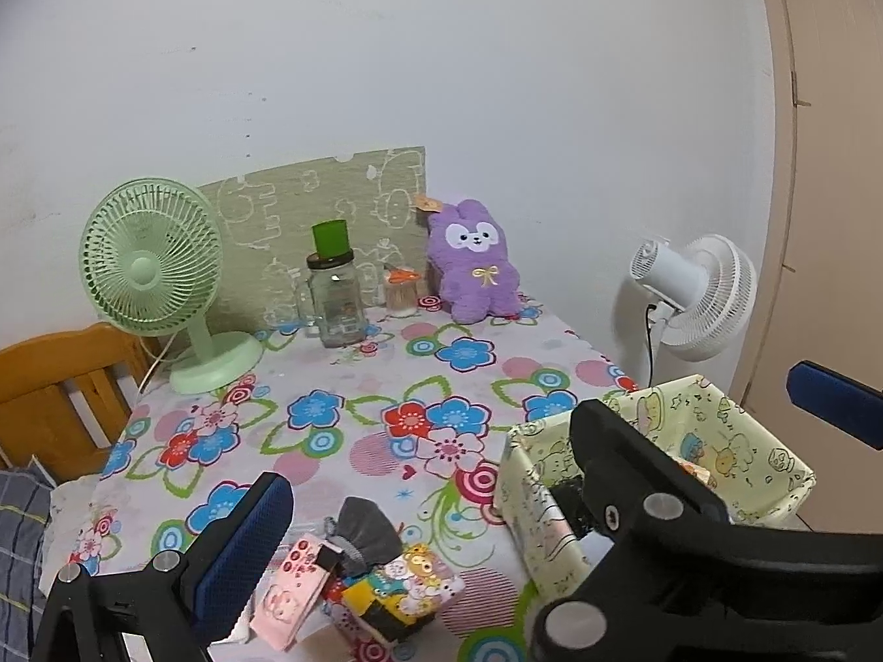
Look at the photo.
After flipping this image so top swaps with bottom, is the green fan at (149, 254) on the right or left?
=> Left.
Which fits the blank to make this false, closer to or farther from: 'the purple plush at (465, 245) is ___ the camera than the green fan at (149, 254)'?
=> Closer to.
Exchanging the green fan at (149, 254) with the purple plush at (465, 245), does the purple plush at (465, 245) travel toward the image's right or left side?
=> Left.
